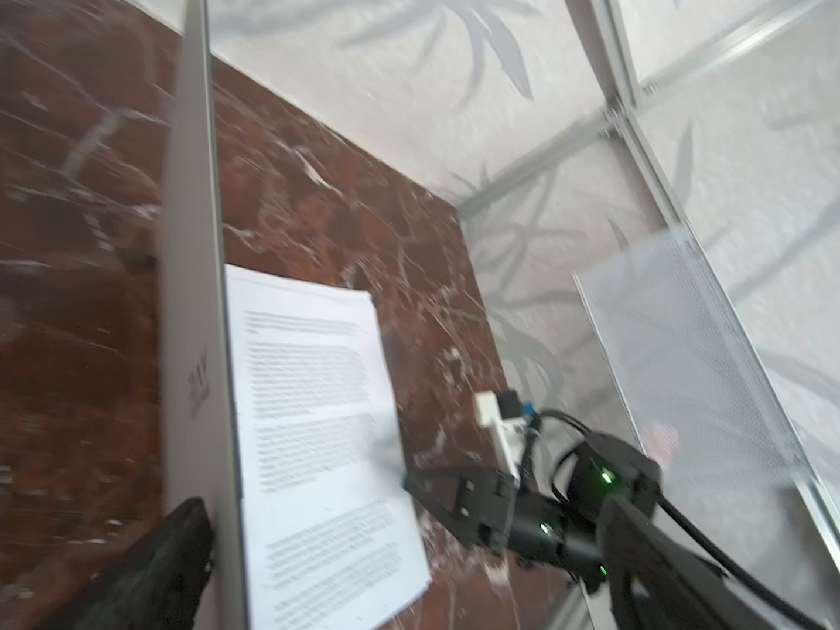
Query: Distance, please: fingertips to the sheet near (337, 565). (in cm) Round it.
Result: 31
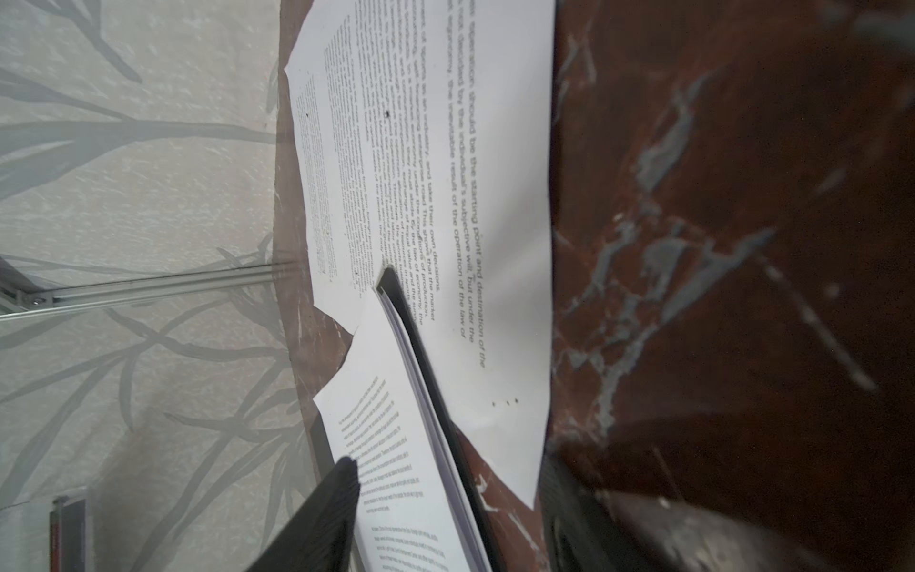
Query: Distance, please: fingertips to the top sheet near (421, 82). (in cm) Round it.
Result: 13
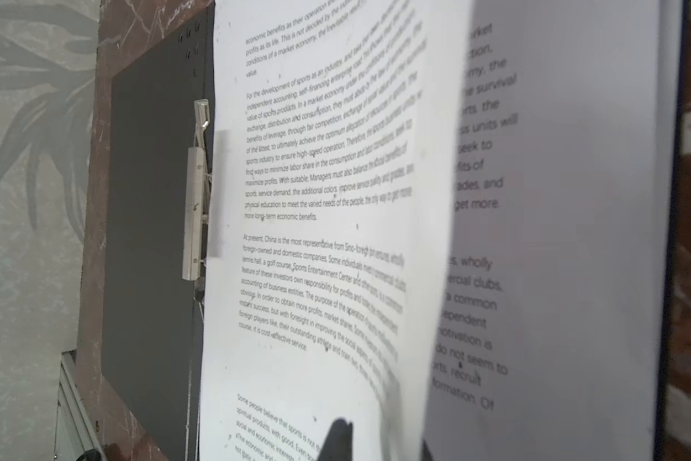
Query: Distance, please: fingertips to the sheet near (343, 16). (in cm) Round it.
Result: 15
